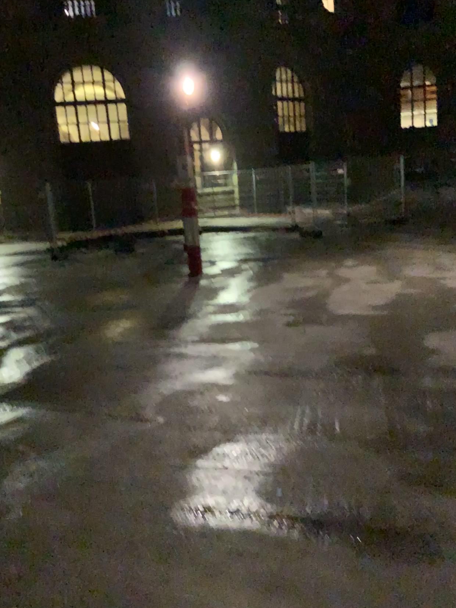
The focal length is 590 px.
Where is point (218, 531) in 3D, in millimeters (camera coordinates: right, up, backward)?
(-37, -934, -2439)

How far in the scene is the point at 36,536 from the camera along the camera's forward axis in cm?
251

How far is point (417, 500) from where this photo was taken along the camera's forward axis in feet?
8.41

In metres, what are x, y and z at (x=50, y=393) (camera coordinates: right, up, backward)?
(-1.31, -0.66, -4.37)

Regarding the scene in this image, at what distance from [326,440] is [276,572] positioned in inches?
46.1

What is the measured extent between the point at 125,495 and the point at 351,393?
176 cm

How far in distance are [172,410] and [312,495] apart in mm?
1402

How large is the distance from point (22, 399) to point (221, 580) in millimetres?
2621

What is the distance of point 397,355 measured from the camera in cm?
466

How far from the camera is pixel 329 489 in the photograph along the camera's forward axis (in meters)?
2.71

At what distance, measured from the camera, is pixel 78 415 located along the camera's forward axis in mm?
3863

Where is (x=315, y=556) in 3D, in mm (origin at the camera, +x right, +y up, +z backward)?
(328, -947, -2230)

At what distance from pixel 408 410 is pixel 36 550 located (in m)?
2.22

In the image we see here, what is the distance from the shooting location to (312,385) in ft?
13.6

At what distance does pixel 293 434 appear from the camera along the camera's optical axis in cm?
334

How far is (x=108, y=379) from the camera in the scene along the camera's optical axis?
181 inches

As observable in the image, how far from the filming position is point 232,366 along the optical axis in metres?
4.72
